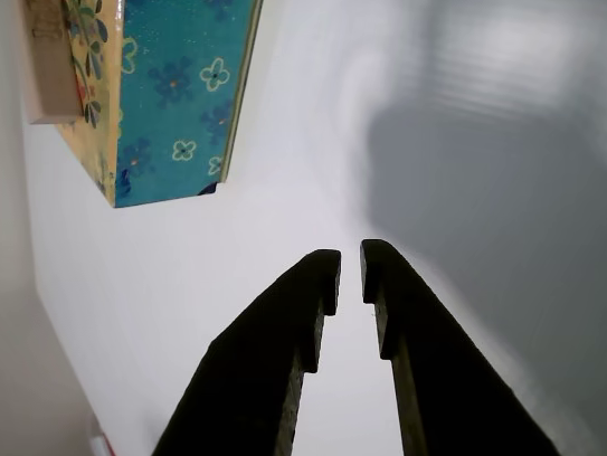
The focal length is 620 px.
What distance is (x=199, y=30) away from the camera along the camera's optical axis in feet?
0.592

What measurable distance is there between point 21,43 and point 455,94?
0.151m

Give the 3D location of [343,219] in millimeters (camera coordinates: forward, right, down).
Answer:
(188, 12, -3)

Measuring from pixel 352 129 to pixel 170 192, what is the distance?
0.261ft

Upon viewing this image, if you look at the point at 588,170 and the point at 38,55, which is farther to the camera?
the point at 38,55

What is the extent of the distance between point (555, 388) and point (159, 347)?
0.733 ft

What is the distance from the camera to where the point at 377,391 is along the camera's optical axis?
190 mm

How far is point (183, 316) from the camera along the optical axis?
28.4 centimetres

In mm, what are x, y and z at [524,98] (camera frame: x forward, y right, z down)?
(130, 50, -29)

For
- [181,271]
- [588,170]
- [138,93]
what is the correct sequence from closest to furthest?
[588,170], [138,93], [181,271]

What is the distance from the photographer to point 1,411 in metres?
0.645

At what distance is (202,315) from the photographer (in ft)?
0.882

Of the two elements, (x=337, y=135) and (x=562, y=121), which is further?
(x=337, y=135)

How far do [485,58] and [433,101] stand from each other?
0.020 metres

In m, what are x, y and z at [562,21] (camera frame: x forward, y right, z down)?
(0.116, 0.055, -0.045)

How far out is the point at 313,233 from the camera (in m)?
0.201

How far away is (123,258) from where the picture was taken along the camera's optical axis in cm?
33.5

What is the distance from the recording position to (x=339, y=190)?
0.612ft

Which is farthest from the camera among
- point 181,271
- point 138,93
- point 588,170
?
point 181,271

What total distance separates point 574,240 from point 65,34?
0.177m

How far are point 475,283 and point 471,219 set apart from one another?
0.017 meters

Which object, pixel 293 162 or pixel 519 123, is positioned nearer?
pixel 519 123

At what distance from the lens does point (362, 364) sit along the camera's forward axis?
193 millimetres
